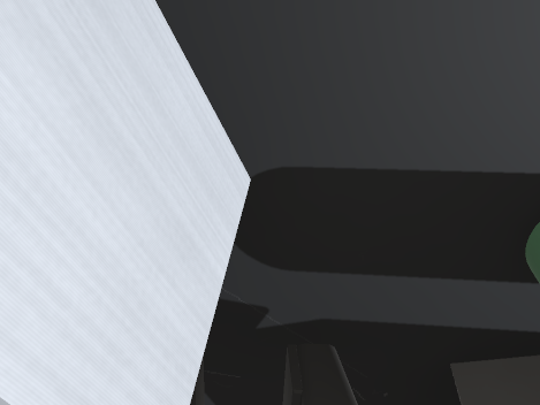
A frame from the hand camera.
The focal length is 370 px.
- How far is the surface at <35, 287> from me, looking through this camera? No need to be exact.
- 1 inch
- is the surface at <264, 311> behind the block near <40, 199> depth-wise
Return a boolean.
- True
- Could you estimate how far the surface at <500, 9> is from the camera? No need to be exact.
- 2 inches
- Out of the surface at <211, 390> and the surface at <90, 238>, which is closer in?
- The surface at <90, 238>
- From where the camera sits, does the surface at <365, 373> lie nearer than the surface at <348, 216>? Return a boolean.
- False
